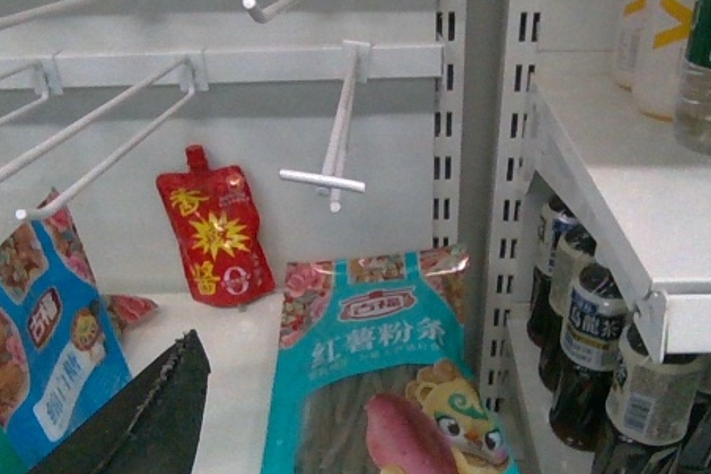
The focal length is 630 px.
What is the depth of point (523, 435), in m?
0.637
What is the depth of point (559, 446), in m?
0.589
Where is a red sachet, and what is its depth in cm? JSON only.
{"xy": [208, 202], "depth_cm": 64.9}
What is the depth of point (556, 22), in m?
0.592
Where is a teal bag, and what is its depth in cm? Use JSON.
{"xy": [389, 473], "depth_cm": 44.3}
